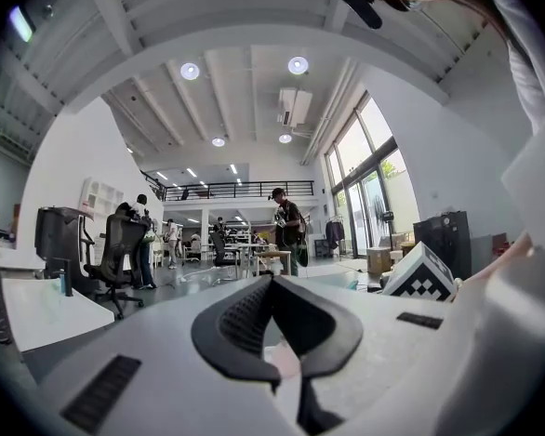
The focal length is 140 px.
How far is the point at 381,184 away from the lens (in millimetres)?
2923

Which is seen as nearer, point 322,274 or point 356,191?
point 322,274

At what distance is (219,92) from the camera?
148.75 inches

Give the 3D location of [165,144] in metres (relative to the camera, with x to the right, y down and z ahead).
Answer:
(-5.680, -3.793, 5.674)

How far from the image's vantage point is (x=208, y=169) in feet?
22.85

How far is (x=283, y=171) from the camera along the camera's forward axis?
21.949ft

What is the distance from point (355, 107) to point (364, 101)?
1.385ft

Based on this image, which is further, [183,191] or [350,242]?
[183,191]

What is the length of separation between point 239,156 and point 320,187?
4.24 metres

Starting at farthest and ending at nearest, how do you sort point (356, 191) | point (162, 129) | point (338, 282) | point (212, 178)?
point (212, 178), point (162, 129), point (356, 191), point (338, 282)

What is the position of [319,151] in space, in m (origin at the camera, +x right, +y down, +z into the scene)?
(2.131, -3.002, 5.702)

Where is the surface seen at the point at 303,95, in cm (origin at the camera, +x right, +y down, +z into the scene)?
(101.8, -391.7, 347.6)

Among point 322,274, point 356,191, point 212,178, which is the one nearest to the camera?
point 322,274

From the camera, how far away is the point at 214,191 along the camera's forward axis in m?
6.71

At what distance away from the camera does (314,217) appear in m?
6.71

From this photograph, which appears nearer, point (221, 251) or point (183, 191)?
point (221, 251)

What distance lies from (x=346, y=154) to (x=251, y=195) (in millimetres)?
4473

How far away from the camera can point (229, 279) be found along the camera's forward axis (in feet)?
9.39

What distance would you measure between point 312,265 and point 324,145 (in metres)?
4.74

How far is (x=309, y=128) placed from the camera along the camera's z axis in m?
5.57

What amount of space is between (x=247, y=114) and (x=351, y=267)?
680.2 cm

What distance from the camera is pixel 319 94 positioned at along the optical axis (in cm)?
392.9

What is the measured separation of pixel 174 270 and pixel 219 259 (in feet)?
7.43
